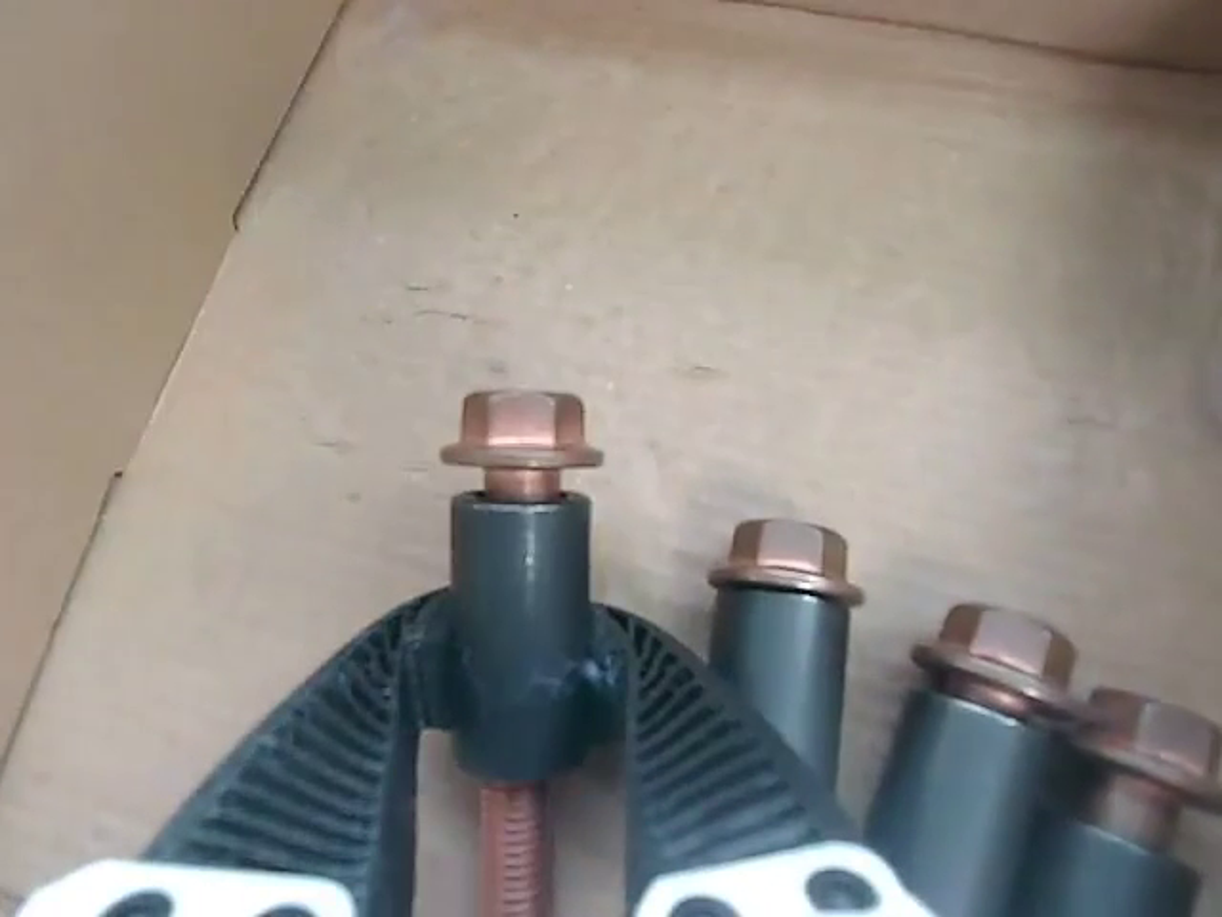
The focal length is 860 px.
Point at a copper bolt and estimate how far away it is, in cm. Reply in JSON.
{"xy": [1159, 749], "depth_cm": 10.8}
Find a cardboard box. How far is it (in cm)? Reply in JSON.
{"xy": [871, 277], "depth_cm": 15.4}
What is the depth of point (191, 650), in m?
0.154
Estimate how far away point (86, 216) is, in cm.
15.3
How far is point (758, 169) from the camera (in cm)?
16.4
